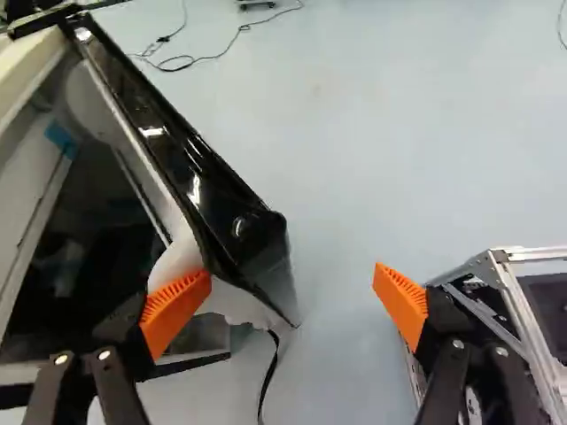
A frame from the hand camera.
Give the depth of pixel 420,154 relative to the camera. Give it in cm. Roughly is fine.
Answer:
119 centimetres.
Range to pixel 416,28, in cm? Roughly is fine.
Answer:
196 centimetres.
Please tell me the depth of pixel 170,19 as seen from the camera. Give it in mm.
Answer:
2352 millimetres.
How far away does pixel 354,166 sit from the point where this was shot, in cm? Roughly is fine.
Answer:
116 centimetres.
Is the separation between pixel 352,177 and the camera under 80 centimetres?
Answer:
No.
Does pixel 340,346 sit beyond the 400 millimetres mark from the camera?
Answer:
Yes.
